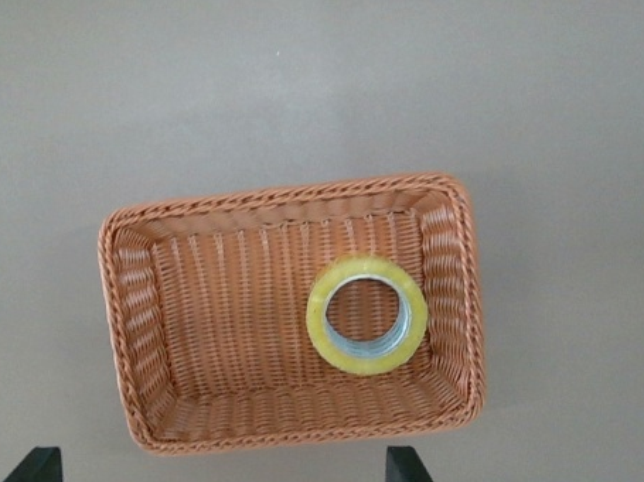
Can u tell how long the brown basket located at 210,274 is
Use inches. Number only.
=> 13.4
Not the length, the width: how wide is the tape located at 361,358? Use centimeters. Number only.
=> 11.2
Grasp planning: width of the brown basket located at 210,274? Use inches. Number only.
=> 9.3
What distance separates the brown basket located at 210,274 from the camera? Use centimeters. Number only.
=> 56.4
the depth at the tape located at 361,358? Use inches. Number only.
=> 20.5
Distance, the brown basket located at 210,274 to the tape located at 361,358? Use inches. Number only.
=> 6.8
